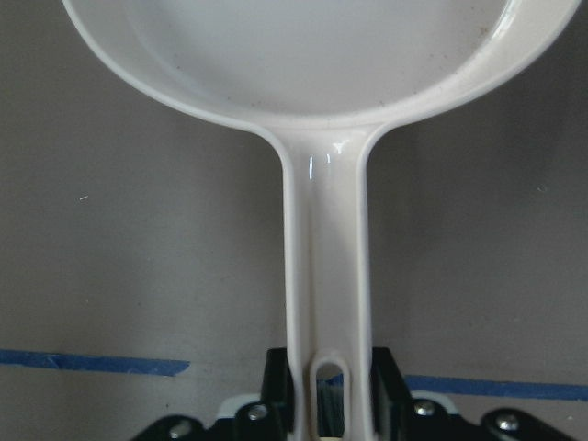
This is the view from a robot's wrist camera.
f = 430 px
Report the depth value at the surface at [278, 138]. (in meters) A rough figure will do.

0.15 m

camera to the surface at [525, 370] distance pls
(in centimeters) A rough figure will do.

25 cm

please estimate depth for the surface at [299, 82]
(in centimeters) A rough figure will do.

19 cm

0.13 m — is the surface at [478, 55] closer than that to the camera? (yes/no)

no

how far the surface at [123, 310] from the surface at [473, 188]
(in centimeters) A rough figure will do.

21 cm

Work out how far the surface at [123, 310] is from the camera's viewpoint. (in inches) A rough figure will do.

10 in

